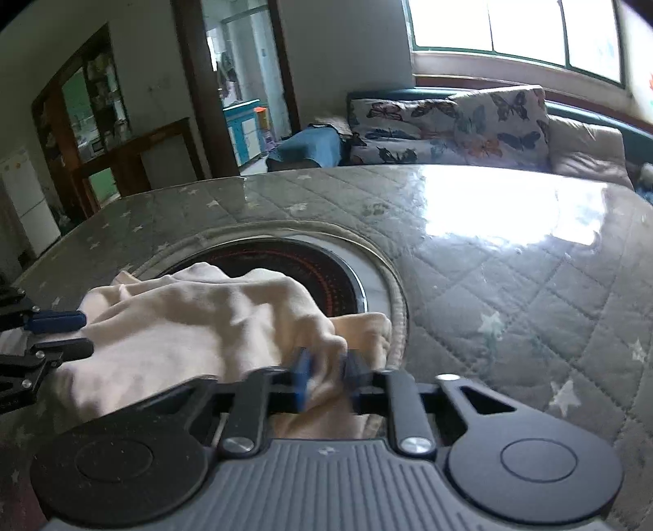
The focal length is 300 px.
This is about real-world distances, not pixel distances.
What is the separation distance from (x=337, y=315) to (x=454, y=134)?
1.596m

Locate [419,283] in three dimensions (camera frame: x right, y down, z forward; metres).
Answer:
(0.071, -0.001, 0.227)

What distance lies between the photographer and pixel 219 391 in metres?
0.085

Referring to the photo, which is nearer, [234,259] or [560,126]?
[234,259]

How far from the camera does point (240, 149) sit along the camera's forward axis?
2940 mm

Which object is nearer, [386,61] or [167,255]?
[167,255]

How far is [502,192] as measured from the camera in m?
0.338

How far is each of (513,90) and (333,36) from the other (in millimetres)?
1135

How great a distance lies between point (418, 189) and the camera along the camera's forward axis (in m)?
0.366

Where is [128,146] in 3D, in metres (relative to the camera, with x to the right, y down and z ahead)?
(-1.444, -1.006, 1.702)

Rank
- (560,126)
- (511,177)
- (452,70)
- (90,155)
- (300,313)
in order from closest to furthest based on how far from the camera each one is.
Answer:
(300,313) < (511,177) < (560,126) < (452,70) < (90,155)

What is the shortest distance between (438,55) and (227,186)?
7.545ft

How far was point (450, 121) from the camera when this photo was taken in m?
1.384

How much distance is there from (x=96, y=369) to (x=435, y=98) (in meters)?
1.910

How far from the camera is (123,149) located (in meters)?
1.692

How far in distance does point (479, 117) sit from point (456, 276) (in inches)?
62.40

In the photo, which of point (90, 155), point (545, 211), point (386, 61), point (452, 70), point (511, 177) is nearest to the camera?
point (545, 211)

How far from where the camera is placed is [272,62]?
3519mm

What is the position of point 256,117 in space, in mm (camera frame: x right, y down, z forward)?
(-835, -1999, 3186)

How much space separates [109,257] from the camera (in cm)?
36.9

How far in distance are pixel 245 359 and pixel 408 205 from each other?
259 millimetres

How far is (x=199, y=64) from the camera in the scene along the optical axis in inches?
70.47
